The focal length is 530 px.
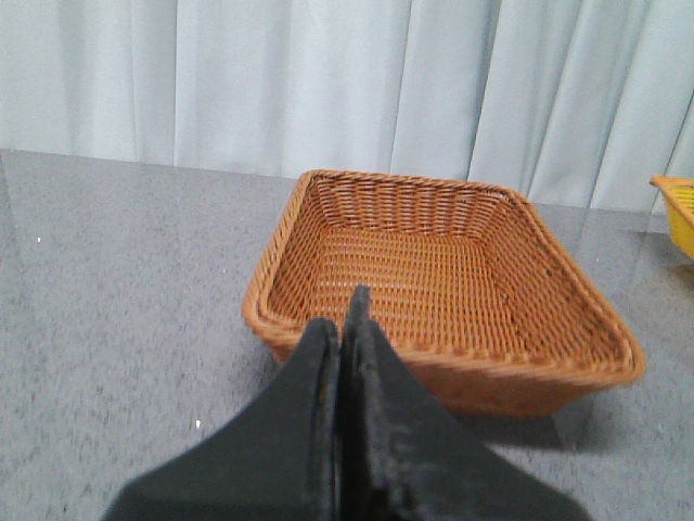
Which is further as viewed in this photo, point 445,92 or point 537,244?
point 445,92

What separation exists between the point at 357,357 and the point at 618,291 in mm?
529

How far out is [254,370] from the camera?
36.9 cm

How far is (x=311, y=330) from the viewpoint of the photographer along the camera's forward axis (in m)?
0.108

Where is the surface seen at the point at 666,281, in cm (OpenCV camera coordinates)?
(34.5, 4.9, 58.1)

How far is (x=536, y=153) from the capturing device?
30.24 inches

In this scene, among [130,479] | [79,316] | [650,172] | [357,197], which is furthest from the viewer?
[650,172]

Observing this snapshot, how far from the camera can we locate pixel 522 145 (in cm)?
76.0

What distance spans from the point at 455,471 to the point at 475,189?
56.1 centimetres

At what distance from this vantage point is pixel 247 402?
0.338 meters

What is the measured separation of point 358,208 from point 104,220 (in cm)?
27.8

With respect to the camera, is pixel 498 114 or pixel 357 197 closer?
pixel 357 197

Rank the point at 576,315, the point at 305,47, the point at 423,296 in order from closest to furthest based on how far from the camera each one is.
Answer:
1. the point at 576,315
2. the point at 423,296
3. the point at 305,47

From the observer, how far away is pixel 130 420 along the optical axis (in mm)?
315

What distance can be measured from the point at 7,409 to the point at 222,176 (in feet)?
1.629

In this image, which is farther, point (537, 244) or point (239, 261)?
point (239, 261)

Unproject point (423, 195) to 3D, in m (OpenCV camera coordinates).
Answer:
(0.085, -0.046, 0.601)

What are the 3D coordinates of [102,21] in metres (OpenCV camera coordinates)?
(-0.324, -0.284, 0.707)

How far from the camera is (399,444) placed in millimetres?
64

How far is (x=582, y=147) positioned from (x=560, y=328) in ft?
1.536

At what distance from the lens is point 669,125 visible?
0.747 metres

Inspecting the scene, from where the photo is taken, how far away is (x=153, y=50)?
2.358 feet

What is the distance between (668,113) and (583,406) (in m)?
0.545
